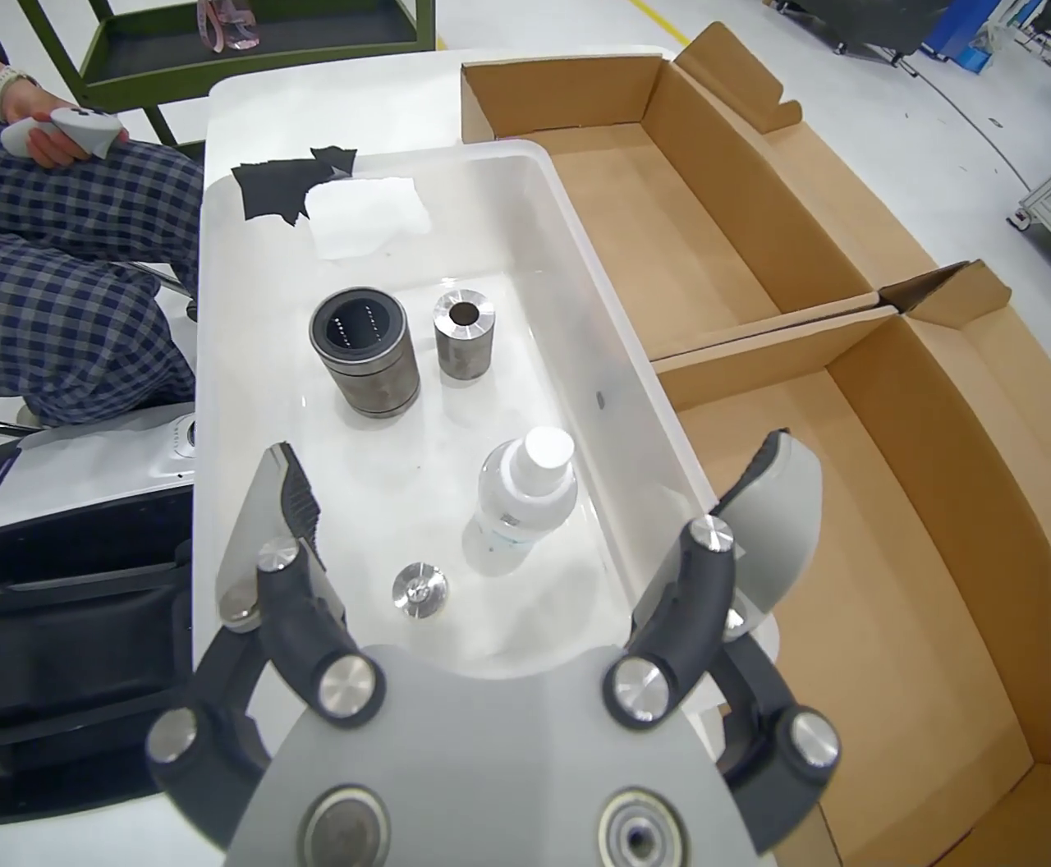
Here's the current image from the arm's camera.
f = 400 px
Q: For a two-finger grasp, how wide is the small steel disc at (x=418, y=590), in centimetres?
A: Something like 3.2 centimetres.
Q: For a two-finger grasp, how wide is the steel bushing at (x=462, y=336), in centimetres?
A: Something like 3.4 centimetres.
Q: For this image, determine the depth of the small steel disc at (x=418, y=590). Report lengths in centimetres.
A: It's roughly 22.6 centimetres from the lens.
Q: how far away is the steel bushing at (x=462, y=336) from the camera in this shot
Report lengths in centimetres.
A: It's about 23.6 centimetres away.
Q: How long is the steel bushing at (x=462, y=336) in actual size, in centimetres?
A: It measures roughly 6.1 centimetres.
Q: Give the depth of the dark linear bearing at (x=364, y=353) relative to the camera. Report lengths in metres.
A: Looks like 0.204 metres.
